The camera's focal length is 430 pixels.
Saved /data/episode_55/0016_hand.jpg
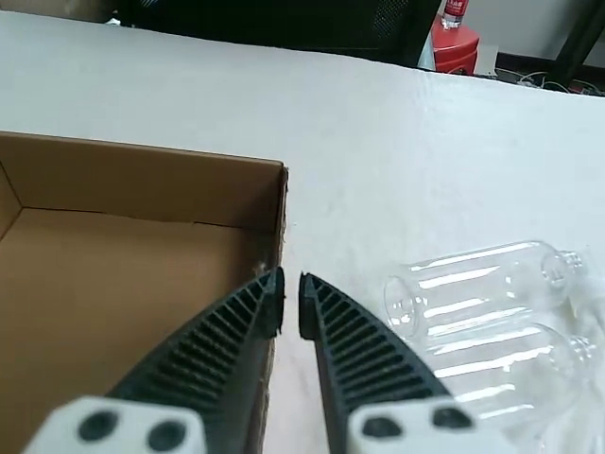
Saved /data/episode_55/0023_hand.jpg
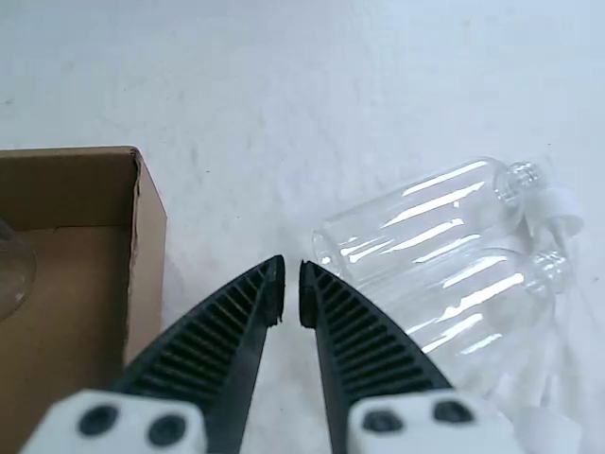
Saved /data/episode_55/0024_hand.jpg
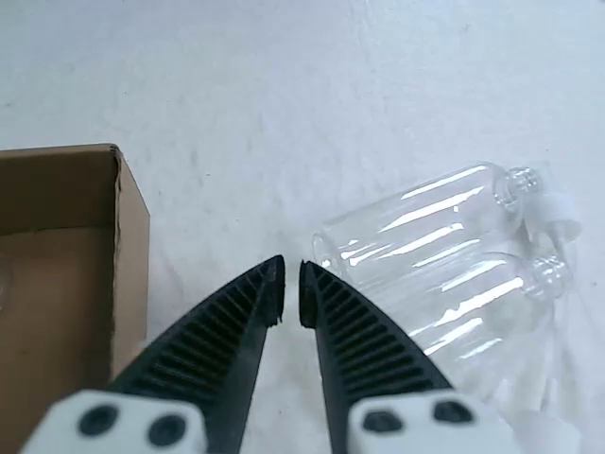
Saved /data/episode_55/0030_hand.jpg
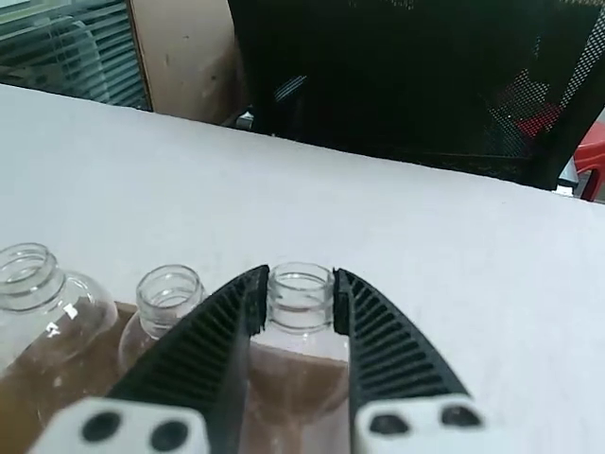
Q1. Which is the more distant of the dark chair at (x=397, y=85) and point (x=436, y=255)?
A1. The farther one is the dark chair at (x=397, y=85).

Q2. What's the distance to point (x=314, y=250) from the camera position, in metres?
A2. I'd say 0.320m.

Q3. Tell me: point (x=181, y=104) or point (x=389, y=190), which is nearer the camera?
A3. Point (x=389, y=190) is nearer.

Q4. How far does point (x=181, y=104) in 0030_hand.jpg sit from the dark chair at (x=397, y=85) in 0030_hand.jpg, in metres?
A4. I'd say 0.728m.

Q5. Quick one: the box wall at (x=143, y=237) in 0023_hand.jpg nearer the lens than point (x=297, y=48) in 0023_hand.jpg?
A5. Yes

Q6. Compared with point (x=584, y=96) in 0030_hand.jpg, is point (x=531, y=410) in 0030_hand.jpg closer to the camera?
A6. Yes

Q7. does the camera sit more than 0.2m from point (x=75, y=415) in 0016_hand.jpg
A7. No

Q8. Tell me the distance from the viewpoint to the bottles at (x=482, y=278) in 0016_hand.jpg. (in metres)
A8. It's roughly 0.260m from the lens.

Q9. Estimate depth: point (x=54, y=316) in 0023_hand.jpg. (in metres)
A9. About 0.189m from the camera.

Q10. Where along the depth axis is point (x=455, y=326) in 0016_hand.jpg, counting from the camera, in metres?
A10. About 0.236m.

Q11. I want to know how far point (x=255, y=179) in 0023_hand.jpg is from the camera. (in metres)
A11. Depth: 0.234m.

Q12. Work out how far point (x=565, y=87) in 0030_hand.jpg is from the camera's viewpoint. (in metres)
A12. The camera is 0.517m from point (x=565, y=87) in 0030_hand.jpg.

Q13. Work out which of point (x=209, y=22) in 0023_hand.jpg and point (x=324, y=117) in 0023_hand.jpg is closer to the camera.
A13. Closer: point (x=324, y=117) in 0023_hand.jpg

